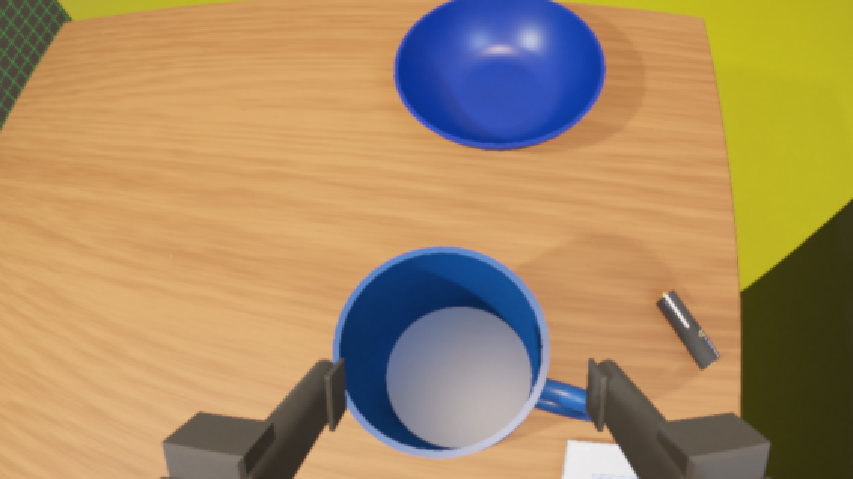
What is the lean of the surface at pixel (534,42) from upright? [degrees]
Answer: approximately 46 deg
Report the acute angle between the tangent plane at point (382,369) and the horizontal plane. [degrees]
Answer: approximately 88 deg
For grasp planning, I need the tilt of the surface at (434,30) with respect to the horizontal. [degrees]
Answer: approximately 61 deg
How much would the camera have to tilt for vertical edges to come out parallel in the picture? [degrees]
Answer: approximately 66 deg
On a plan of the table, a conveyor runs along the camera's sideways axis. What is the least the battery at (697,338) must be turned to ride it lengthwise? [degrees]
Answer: approximately 62 deg
